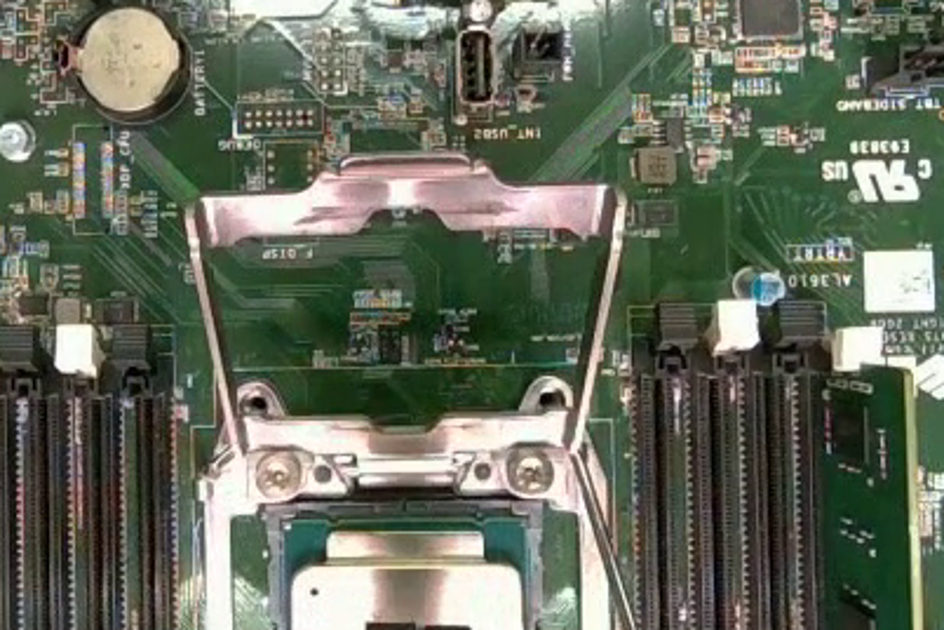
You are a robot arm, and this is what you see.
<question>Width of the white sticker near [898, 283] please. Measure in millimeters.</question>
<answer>13 millimeters.</answer>
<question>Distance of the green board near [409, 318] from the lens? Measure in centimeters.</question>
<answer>17.8 centimeters.</answer>
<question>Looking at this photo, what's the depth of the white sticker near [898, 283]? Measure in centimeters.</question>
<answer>17.4 centimeters.</answer>
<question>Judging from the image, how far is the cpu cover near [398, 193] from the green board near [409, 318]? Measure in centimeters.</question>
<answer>2.4 centimeters.</answer>
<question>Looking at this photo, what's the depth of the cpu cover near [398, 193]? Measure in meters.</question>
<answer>0.170 meters.</answer>
